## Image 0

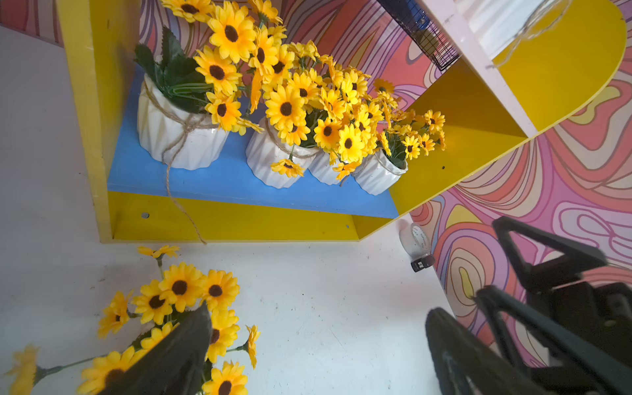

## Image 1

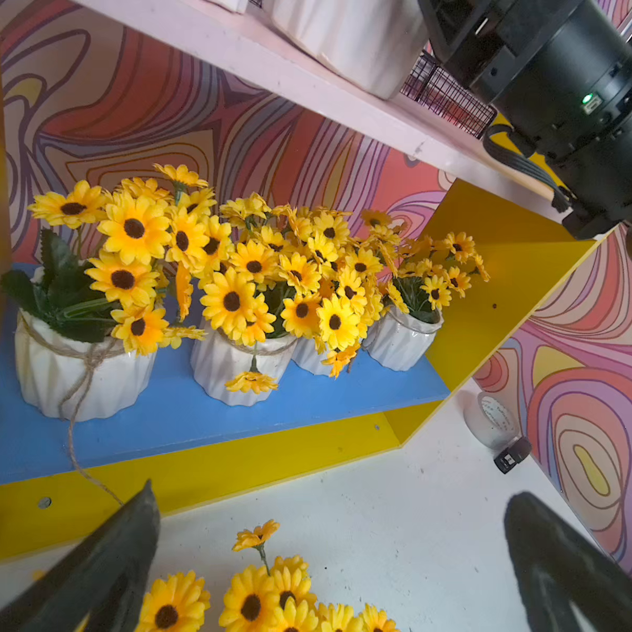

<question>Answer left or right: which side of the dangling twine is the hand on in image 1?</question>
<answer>Right</answer>
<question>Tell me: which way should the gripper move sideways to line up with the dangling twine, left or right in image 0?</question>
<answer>Right</answer>
